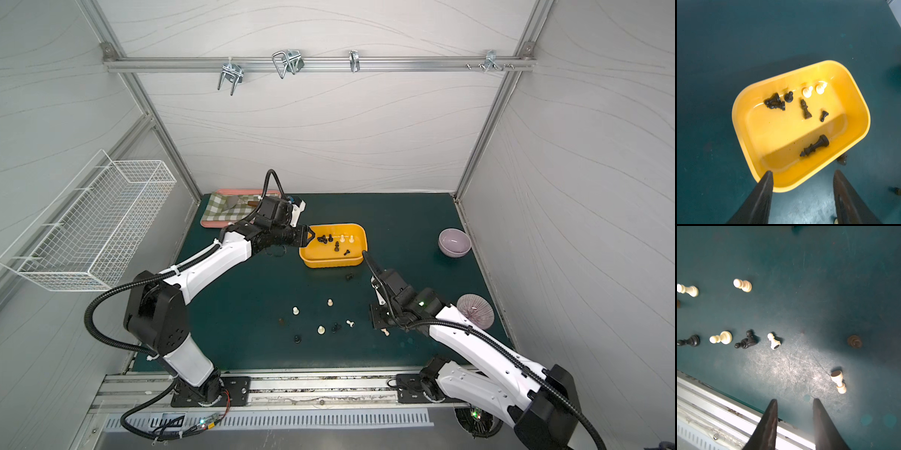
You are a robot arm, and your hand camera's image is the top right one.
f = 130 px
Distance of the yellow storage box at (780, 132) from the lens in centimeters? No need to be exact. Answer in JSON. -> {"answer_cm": 26}
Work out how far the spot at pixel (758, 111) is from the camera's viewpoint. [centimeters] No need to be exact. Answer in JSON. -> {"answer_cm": 26}
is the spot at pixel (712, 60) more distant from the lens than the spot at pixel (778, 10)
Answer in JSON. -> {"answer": false}
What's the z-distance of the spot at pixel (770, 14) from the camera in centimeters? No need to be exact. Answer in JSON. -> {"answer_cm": 32}
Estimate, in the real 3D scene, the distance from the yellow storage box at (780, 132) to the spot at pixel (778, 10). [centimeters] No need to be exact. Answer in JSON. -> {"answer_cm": 30}
